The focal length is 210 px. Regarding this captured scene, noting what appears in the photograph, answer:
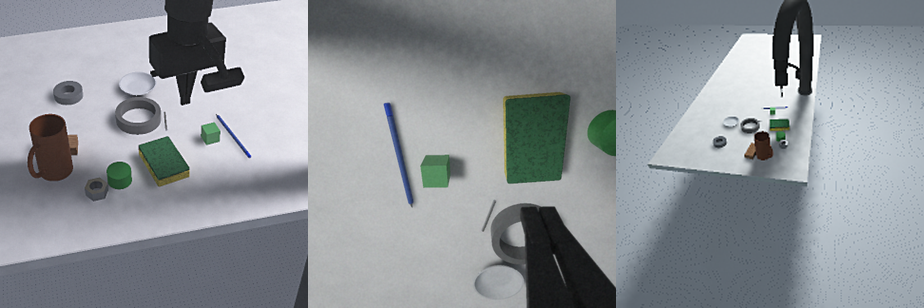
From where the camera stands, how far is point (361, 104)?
0.808 feet

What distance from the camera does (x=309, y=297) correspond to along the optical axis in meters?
0.401

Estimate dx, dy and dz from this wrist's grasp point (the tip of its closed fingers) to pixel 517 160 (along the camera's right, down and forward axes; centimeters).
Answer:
(2.6, -2.2, 13.3)

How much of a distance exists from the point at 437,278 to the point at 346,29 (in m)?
0.385

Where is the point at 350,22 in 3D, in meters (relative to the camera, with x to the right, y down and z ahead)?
(-0.110, -0.130, 0.213)

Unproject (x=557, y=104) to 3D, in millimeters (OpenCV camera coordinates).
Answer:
(100, -52, 208)

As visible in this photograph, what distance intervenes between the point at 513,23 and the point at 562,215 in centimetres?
26.3

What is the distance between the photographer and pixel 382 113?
0.250 meters

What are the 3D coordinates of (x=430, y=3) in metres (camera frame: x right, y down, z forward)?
(-0.030, -0.146, 0.201)

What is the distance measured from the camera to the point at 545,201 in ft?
0.951

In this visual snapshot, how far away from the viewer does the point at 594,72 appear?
0.711 feet

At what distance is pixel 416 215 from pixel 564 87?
26.1cm

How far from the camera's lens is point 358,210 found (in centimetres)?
31.1

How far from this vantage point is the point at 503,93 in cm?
23.2

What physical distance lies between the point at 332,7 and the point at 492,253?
1.233 feet

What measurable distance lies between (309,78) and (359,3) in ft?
0.320

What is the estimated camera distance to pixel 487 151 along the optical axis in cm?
26.2

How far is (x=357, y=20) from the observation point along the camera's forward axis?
0.695 ft

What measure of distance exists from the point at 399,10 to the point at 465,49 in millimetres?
72
